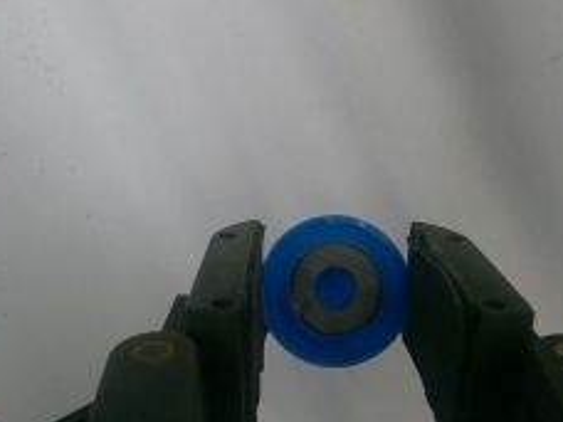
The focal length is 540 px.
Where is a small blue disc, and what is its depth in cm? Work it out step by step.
Pixel: (334, 267)
Edges: (334, 215), (334, 366)
Size in the image = 366 - 215 = 151 px
Real size ≈ 2.5 cm
Distance = focal length · real size / size in the image = 540 · 2.5 / 151 = 8.9 cm
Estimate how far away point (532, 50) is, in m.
0.152
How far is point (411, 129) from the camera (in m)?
0.153
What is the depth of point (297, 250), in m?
0.089
